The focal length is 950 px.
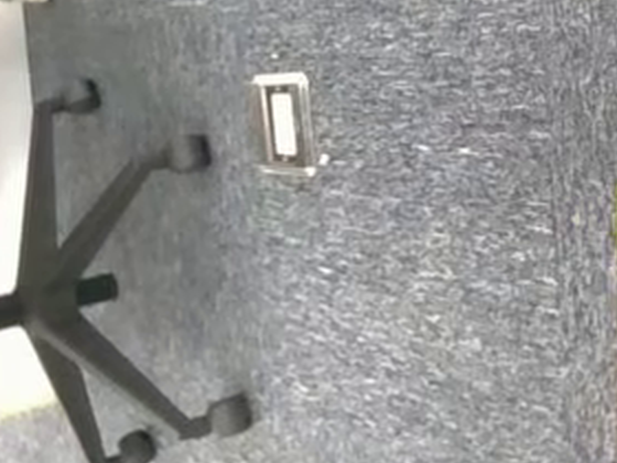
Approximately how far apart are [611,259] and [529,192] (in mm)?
82

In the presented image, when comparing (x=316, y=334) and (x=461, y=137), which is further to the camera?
(x=316, y=334)

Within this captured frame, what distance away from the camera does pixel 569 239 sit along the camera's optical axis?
0.69 metres

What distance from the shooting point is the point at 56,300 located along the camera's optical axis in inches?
44.13

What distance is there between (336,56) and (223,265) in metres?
0.31

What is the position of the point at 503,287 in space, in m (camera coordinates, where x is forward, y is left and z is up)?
(0.748, -0.155, -0.044)

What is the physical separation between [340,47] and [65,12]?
510 mm

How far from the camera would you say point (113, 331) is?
4.215 feet

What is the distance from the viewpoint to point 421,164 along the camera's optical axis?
79.1cm

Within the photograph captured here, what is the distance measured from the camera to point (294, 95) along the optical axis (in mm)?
906

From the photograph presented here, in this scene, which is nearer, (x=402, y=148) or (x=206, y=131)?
(x=402, y=148)

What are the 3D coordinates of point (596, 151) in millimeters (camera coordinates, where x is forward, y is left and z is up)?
(652, -204, 56)

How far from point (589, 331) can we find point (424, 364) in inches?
7.36

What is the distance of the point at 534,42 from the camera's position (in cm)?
67.2

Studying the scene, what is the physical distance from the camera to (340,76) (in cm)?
85.0

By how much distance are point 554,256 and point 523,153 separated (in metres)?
0.08

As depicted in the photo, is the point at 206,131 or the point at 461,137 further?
the point at 206,131

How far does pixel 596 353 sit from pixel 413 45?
28.5cm

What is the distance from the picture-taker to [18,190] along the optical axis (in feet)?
4.34

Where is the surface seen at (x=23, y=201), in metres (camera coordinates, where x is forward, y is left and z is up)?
(1.222, 0.342, 0.040)

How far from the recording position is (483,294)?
2.517ft
